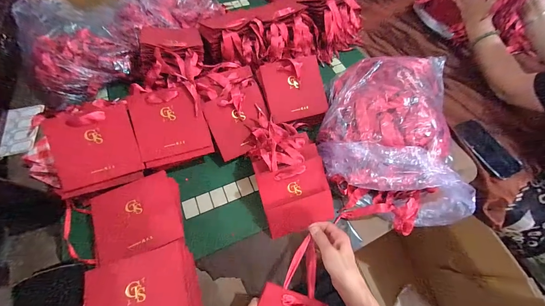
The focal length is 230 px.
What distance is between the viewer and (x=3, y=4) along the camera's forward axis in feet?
1.769

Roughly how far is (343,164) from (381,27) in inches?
23.65

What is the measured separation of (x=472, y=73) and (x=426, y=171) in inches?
20.78

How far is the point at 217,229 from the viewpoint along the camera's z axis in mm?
467

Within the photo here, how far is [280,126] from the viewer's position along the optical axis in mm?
532

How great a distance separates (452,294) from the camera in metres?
0.739

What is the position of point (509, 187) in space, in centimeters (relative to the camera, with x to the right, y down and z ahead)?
(54.9, 8.0, 53.0)

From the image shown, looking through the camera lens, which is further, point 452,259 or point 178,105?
point 452,259

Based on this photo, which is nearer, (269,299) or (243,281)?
(269,299)

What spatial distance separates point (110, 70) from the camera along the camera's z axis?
1.871 feet

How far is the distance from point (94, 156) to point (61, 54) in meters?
0.286

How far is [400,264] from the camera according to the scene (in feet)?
2.958

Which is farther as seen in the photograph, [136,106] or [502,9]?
[502,9]

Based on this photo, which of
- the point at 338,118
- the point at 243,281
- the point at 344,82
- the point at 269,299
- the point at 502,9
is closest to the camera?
the point at 269,299

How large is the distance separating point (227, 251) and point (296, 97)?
14.51 inches

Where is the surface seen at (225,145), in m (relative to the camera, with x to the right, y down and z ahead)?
(-0.107, -0.017, 0.516)

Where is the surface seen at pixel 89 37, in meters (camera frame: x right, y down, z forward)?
(-0.445, -0.281, 0.556)

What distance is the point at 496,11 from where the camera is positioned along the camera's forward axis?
0.663 metres

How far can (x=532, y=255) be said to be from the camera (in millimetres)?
623

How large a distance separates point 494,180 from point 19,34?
1149mm

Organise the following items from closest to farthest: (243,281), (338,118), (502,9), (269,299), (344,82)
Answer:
(269,299) < (243,281) < (338,118) < (344,82) < (502,9)

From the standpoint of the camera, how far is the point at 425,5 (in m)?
0.809

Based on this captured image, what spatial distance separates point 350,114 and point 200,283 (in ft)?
1.439
